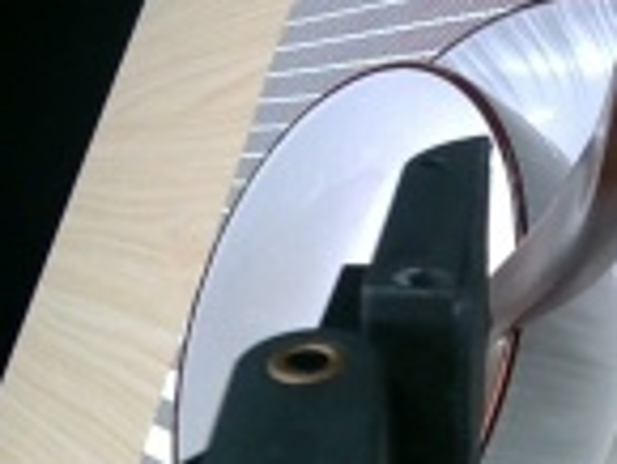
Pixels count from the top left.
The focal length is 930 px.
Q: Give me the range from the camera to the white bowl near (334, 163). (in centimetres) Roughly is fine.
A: 23 cm.
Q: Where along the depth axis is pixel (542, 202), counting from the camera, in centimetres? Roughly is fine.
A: 16 cm.
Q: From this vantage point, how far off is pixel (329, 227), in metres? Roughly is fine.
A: 0.24 m.
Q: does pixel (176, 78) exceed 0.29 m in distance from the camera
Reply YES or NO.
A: YES.
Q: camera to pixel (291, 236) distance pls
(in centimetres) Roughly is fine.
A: 24 cm.
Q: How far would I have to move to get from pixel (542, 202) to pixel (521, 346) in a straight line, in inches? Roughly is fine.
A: 1 in.
